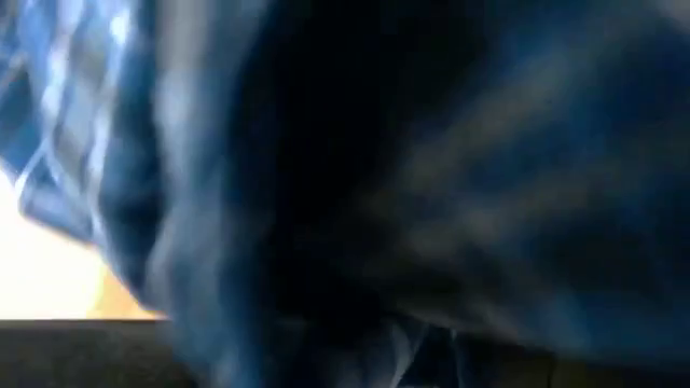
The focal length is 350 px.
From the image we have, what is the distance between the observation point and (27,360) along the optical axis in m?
0.04

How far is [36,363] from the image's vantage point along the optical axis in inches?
1.48

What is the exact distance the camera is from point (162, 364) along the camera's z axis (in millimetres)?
36

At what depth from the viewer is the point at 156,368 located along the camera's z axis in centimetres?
3.6

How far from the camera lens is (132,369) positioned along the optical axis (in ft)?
0.12

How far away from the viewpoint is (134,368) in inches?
1.49

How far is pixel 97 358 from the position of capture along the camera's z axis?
1.49 inches
